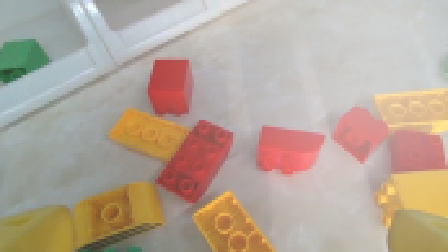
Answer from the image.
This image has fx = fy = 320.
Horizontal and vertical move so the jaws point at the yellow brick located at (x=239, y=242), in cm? right by 0.7 cm / down by 9.6 cm
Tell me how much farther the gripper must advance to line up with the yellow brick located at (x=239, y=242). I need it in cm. approx. 7.6 cm
